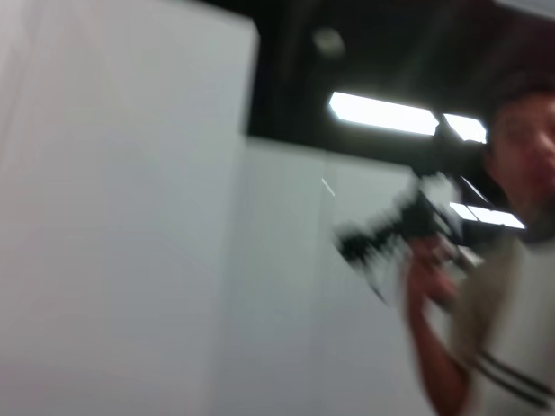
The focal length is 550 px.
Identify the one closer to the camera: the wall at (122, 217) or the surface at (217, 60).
The wall at (122, 217)
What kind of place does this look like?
It looks like an indoor space with plain pale walls or partitions and a dark ceiling.
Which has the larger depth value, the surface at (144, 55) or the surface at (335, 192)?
The surface at (335, 192)
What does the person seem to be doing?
The person seems to be holding up a dark device, but the photo is too blurry to tell what the task is.
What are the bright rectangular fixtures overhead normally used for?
Lighting the room
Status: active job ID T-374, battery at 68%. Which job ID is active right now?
T-374
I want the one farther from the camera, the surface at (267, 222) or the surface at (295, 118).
The surface at (295, 118)
